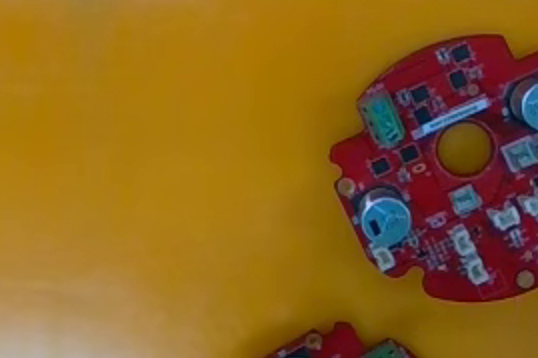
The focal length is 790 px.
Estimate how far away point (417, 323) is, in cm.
29.0
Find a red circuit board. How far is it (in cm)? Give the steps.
Location: (535, 207)
Endpoints: (419, 52), (536, 286)
Size in pixels = sqrt((536 - 419)^2 + (286 - 52)^2) = 262 px
True size ≈ 9.1 cm
Distance = focal length * true size / size in pixels = 790 * 9.1 / 262 = 27.4 cm
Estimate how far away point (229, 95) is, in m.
0.274
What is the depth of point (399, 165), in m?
0.269
